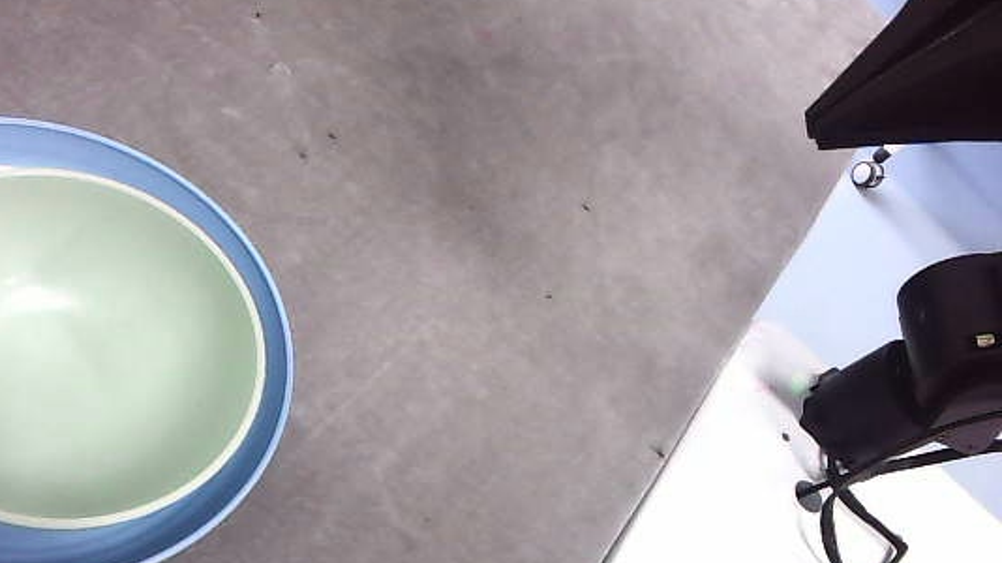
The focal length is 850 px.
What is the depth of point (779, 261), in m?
0.59
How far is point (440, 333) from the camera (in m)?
0.44
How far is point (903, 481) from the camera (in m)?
0.55
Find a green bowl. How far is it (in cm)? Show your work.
Pixel: (49, 342)
Endpoints: (48, 169), (48, 526)
Span in the image = 526 - 169 = 357 px
Actual span: about 13.5 cm
Distance = focal length * actual span / span in the image = 850 * 13.5 / 357 = 32.1 cm
